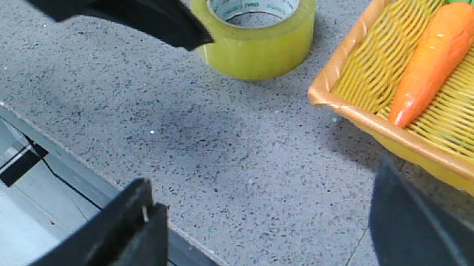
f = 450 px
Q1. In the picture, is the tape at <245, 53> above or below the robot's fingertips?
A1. above

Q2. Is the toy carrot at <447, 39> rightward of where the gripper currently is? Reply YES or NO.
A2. YES

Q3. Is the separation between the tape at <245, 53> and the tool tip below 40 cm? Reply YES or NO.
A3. YES

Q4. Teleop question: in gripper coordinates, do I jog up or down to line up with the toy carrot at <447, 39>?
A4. down

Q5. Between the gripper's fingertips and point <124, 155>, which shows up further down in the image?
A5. the gripper's fingertips

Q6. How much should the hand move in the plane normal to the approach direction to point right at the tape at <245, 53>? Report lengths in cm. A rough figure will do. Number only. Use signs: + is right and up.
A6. (-1, -4)

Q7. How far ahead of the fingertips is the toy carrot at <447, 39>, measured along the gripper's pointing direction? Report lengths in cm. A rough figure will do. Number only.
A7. 25

